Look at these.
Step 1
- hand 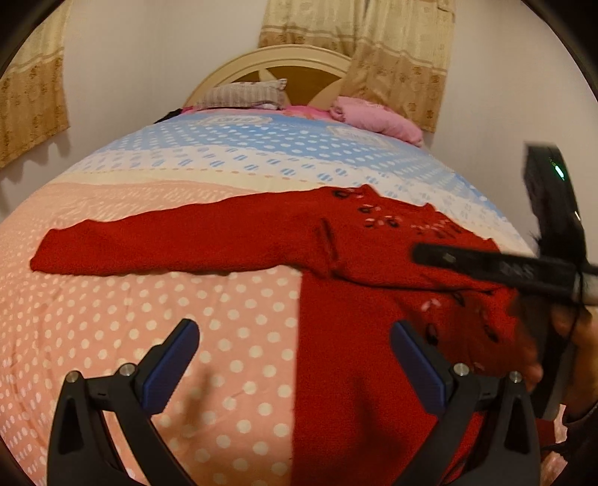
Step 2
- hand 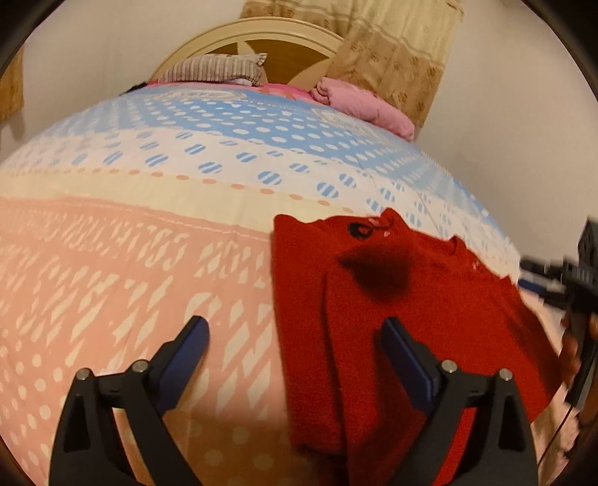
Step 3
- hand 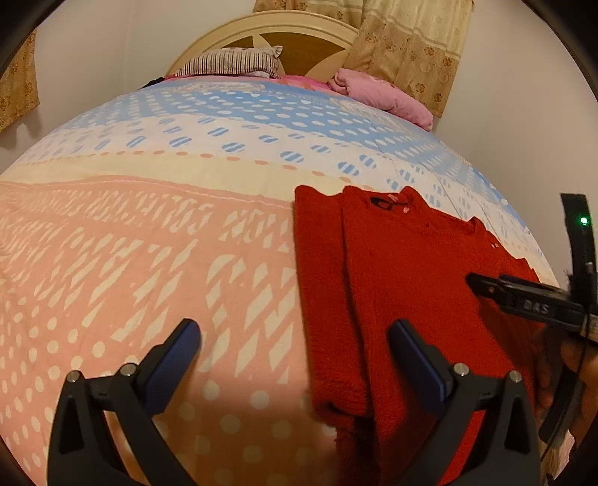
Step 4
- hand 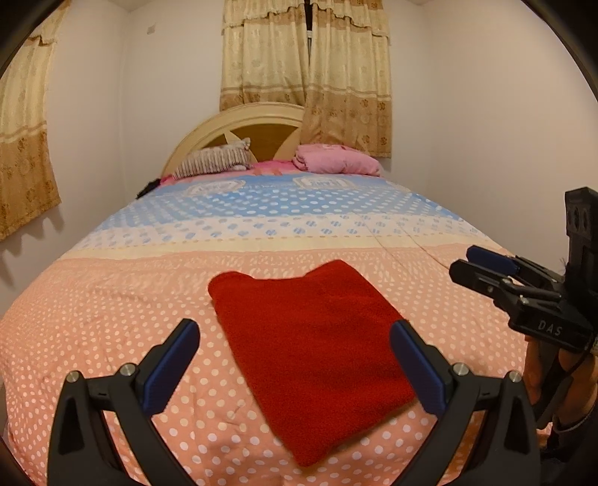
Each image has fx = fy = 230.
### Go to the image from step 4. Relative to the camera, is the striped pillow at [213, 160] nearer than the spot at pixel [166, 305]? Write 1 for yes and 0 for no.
0

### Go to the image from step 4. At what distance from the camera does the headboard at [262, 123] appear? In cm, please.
165.4 cm

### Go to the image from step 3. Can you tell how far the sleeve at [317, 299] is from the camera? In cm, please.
12.6 cm

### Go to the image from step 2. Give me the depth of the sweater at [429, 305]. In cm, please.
17.0 cm

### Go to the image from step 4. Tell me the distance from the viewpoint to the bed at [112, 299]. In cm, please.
33.2 cm

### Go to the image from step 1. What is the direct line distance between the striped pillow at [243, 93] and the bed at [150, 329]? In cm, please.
158.7 cm

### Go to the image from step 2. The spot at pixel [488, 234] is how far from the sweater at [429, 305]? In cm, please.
45.7 cm

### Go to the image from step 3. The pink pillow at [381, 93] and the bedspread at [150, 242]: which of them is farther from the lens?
the pink pillow

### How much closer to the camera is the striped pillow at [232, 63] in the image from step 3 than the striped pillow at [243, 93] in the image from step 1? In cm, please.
29.6 cm

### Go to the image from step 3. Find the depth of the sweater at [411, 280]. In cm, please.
14.6 cm

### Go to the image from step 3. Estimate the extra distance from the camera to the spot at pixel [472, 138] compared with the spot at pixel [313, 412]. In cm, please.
122.9 cm

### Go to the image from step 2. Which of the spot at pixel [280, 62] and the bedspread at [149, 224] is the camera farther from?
the spot at pixel [280, 62]

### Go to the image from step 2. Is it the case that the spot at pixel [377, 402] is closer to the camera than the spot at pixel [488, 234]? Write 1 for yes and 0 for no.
1

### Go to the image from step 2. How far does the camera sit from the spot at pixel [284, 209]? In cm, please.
22.6 cm

